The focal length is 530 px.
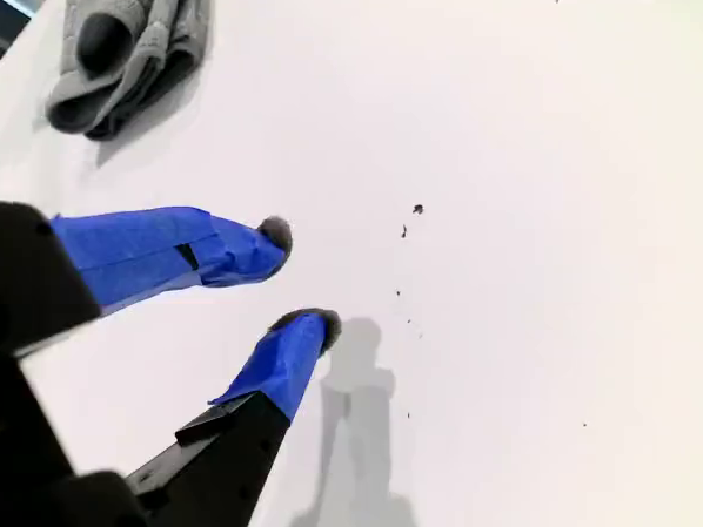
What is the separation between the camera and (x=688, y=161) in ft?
0.416

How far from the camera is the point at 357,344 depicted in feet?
0.530

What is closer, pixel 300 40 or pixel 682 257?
pixel 682 257

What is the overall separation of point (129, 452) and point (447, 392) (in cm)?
12.8

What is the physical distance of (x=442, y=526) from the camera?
5.10 inches

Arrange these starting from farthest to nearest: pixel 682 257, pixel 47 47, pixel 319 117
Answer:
pixel 47 47 > pixel 319 117 > pixel 682 257

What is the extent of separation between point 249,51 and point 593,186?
0.573 ft

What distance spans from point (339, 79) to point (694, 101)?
123 mm

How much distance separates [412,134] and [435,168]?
0.018 metres

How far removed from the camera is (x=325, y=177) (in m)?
0.194

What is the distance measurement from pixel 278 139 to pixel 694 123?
0.470ft

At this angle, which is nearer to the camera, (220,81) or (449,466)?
(449,466)

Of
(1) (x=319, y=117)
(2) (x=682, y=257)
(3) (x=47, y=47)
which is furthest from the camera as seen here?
(3) (x=47, y=47)

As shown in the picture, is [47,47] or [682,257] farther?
[47,47]

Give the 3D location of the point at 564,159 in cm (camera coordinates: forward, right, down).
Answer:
(14.5, 5.8, -2.9)

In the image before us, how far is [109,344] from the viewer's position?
22.9cm

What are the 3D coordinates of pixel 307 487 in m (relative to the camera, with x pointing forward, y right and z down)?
(0.154, -0.013, 0.065)

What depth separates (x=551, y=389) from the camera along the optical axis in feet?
0.415

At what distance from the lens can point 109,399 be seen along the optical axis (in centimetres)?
21.7

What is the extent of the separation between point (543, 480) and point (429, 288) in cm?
5.8

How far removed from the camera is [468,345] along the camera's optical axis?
0.142 m

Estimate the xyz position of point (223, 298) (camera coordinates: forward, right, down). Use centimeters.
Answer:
(20.0, -4.8, 1.3)

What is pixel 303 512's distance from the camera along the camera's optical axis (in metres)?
0.152
